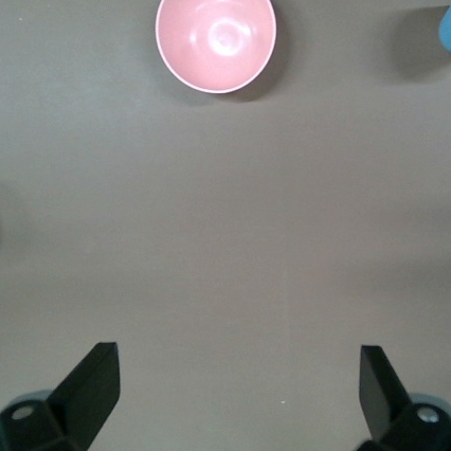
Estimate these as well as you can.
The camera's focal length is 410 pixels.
Which horizontal and vertical shift centers the end effector on the pink bowl at pixel (215, 23)? Answer in a sentence.
=> The horizontal and vertical correction to target the pink bowl at pixel (215, 23) is 2.0 inches to the left and 9.3 inches up.
I need the approach-axis distance from the fingertips to the pink bowl at pixel (215, 23). Answer in a sentence.
=> The forward offset of the pink bowl at pixel (215, 23) from the gripper's fingertips along the gripper's pointing direction is 14.0 inches.
